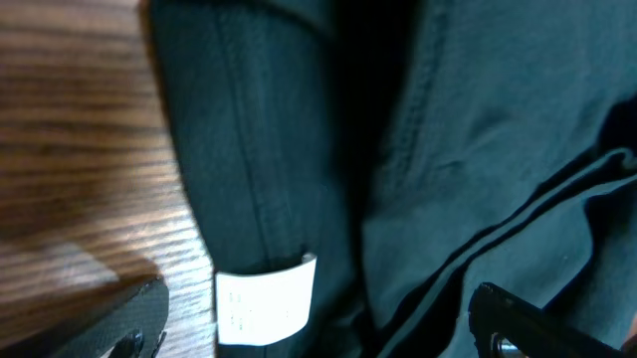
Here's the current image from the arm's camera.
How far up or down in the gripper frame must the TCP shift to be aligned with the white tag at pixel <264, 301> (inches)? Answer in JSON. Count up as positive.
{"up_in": -0.4}
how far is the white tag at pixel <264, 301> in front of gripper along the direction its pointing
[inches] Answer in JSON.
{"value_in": 0.3}
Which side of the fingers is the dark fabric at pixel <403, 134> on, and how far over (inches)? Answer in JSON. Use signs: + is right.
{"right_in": 1.0}
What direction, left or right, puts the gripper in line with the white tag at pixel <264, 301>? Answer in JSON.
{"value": "left"}
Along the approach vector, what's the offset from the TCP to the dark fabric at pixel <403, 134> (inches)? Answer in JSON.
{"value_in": 0.8}
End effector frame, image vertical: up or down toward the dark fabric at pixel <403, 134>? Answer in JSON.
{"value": "up"}
